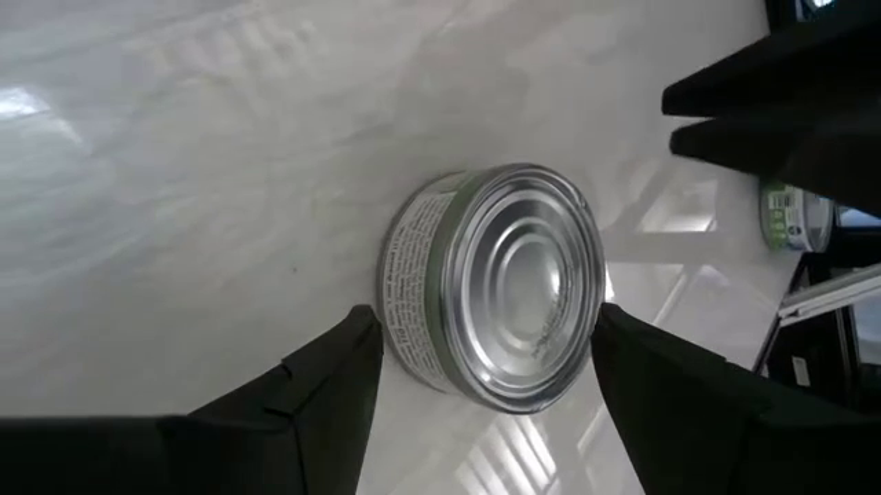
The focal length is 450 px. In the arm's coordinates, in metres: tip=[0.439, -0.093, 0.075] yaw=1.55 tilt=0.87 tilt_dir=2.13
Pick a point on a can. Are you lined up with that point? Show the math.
Can: at (503, 288)
Going straight down, the gripper lands at: (443, 325)
Offset right in the picture: about 0.023 m
Offset up in the picture: about 0.009 m
Picture right, in the arm's axes = (cos(yaw), sin(yaw)) = (cos(1.55), sin(1.55)) = (0.021, 1.000)
Picture up, in the arm's axes = (-sin(yaw), cos(yaw)) = (-1.000, 0.021)
Move = offset right * picture right + offset up * picture up = 0.023 * (0.021, 1.000) + 0.009 * (-1.000, 0.021) = (-0.009, 0.023) m
New position = tip + move = (0.439, -0.093) + (-0.009, 0.023) = (0.430, -0.070) m
Length of the move = sqrt((-0.009)^2 + 0.023^2) = 0.025 m
Lined up (within 0.02 m)? 0.025 >= 0.02, so no
